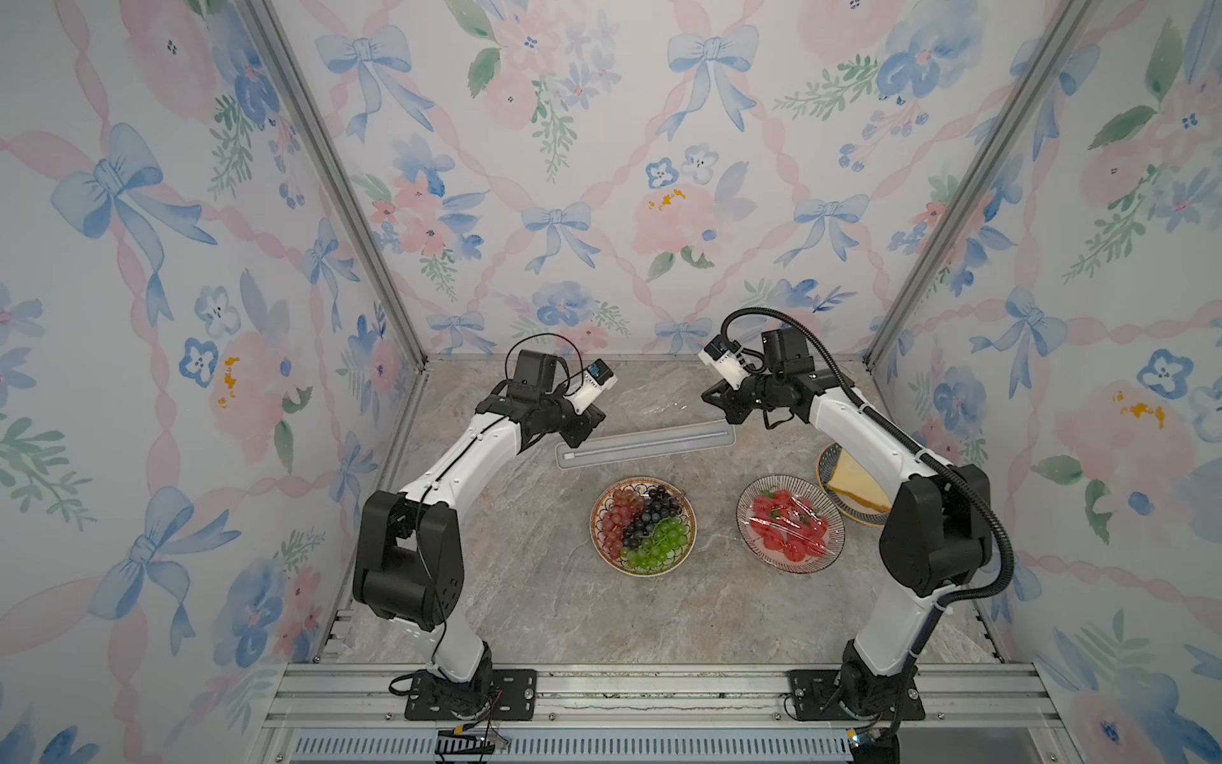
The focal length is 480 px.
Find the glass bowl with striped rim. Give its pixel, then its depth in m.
(791, 509), 0.954 m
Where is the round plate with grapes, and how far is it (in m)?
(638, 521), 0.904 m
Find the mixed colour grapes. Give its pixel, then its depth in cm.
(638, 521), 90.2 cm
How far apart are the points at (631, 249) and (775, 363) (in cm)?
45.6
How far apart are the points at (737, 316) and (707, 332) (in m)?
0.525
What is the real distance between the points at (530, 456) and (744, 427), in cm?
49.3
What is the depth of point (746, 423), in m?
1.110
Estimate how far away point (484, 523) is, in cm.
94.7
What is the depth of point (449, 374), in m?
1.214
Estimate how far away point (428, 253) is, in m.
1.039
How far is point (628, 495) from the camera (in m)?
0.946
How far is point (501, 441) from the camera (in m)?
0.594
